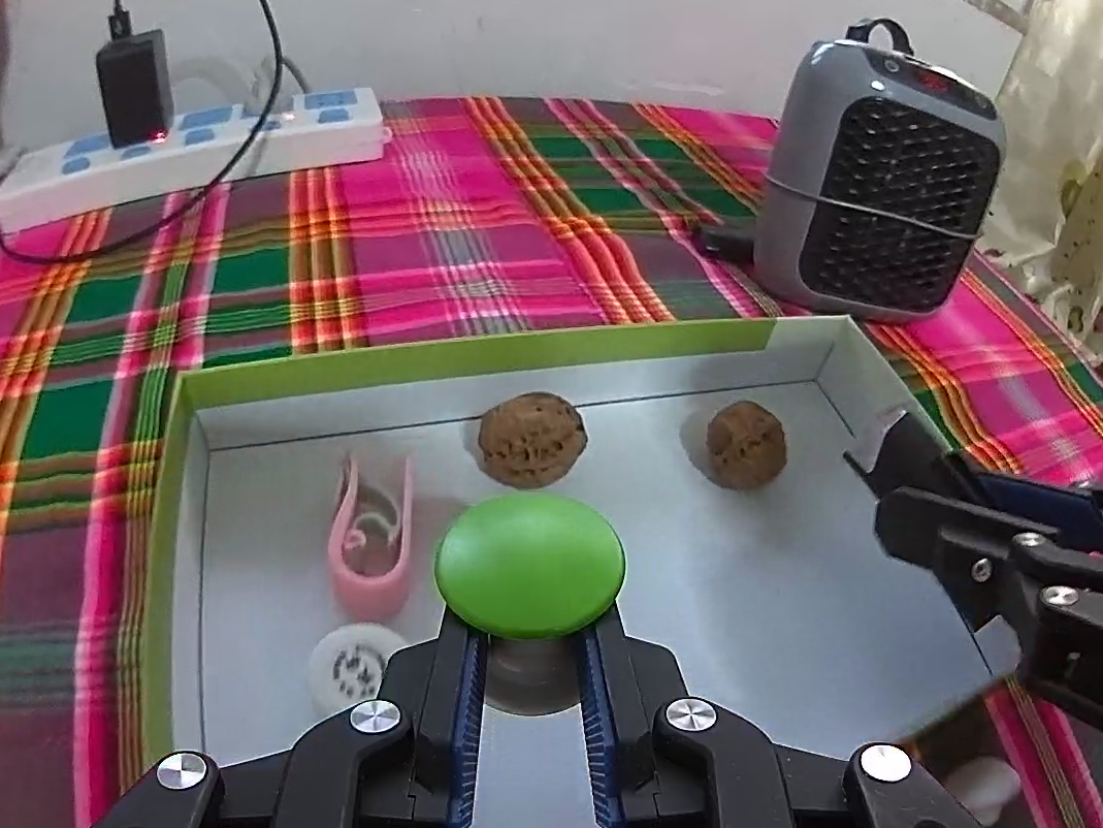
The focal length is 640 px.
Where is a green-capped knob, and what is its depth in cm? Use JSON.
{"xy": [530, 565], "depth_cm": 10.4}
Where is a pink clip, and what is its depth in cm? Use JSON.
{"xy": [370, 528], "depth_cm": 16.3}
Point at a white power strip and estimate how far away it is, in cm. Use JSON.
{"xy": [330, 126], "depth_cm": 32.4}
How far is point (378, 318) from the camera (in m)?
0.243
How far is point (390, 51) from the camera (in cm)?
43.7
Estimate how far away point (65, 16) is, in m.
0.328
